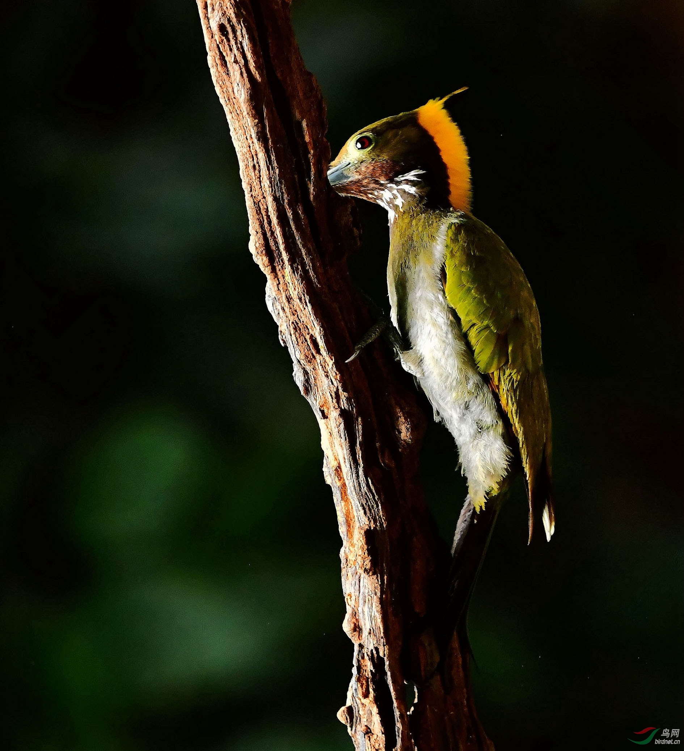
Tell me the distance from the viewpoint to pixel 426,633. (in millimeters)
530 mm
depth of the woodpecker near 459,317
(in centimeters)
51.7 cm
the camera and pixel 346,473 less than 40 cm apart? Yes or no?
no
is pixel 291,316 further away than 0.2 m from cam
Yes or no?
yes
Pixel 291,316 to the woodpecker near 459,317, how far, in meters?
0.085 m
